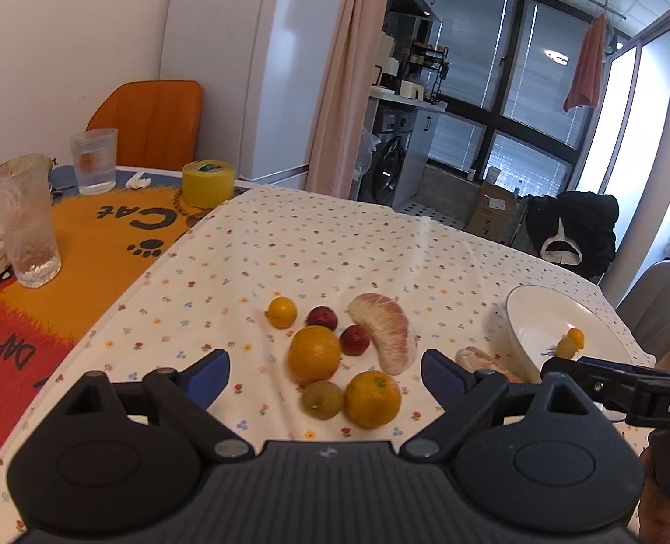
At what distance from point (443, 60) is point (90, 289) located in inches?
112.41

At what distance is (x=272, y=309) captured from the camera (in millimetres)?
265

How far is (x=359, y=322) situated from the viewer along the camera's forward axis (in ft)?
0.955

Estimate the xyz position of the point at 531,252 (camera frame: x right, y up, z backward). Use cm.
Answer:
(78.0, 7.8, -112.7)

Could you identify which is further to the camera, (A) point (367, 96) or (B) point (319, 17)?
(A) point (367, 96)

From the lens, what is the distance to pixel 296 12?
0.732m

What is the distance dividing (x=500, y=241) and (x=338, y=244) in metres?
2.281

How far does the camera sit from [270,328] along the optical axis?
0.876ft

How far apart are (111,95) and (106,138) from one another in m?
0.725

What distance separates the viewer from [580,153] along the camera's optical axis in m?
1.940

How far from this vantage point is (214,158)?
3.114ft

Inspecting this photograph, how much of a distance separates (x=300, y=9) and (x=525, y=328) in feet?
3.265

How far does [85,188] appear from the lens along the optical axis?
401 millimetres

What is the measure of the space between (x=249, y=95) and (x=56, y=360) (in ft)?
2.802

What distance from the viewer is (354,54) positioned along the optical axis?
100.3 cm

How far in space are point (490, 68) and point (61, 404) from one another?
3.036m

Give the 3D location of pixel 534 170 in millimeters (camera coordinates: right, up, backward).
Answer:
(1699, 862, -2298)

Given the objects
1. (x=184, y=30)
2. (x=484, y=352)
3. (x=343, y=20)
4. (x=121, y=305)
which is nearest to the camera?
(x=121, y=305)

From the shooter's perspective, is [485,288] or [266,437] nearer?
[266,437]

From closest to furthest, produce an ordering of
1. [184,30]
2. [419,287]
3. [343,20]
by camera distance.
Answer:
[419,287]
[184,30]
[343,20]

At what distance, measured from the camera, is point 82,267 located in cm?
27.4

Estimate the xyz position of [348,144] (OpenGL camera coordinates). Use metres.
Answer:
(0.053, 0.505, -1.221)

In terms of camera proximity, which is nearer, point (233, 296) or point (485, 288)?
point (233, 296)
